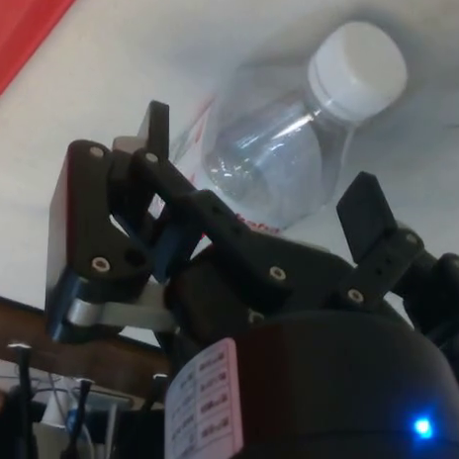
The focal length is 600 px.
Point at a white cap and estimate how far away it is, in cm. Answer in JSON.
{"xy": [359, 68], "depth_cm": 20.5}
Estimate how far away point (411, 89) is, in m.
0.265
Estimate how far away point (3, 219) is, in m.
0.464
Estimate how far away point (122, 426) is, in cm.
163.8
